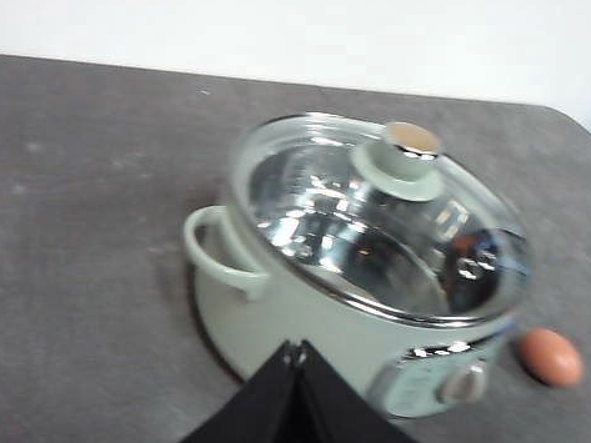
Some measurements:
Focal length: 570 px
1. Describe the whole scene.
A pale green electric pot with a clear glass lid sits on a dark grey surface, with a brown egg beside it. The pot has a loop handle on its side and a control dial on its front. The dark tip of a gripper shows at the bottom, and the background at the top is white.
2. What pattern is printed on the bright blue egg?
The egg is brown and looks plain.
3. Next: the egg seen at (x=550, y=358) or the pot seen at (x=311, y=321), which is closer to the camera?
pot
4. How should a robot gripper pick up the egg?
Gently, with a light grip.
